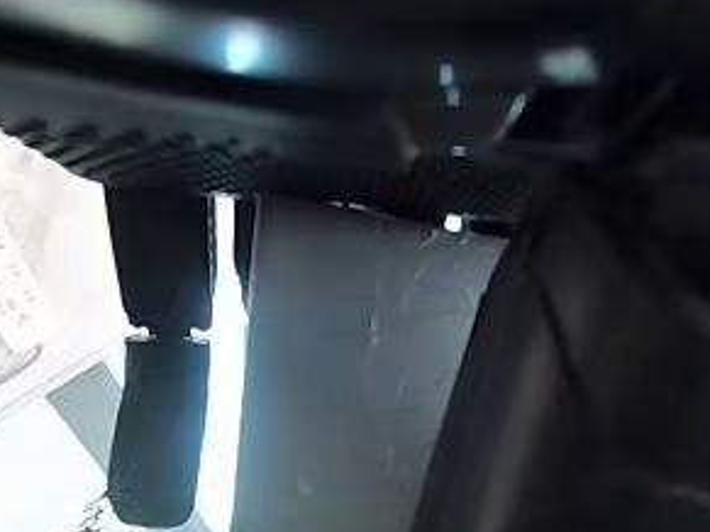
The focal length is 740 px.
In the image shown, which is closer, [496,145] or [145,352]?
[496,145]

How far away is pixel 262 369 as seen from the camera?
3.43 inches

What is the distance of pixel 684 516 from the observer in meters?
0.052

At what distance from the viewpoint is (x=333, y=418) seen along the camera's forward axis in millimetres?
87

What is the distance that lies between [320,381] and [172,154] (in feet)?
0.102

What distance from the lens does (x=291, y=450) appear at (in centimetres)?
8.7

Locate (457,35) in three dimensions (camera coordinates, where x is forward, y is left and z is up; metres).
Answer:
(0.054, -0.007, 0.015)

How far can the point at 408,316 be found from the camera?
87 mm

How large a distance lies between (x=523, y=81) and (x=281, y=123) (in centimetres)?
1.8

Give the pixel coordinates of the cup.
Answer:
[328,464]

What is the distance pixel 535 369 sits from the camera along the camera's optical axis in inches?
2.24

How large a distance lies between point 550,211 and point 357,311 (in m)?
0.034

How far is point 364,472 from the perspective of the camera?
8.6 cm

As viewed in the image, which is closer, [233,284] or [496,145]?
[496,145]

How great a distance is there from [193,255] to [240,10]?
0.072 metres

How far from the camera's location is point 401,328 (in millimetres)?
87

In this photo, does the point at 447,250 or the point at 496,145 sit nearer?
the point at 496,145

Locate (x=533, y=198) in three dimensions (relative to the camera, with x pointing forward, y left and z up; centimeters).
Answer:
(6.1, -1.4, 0.5)
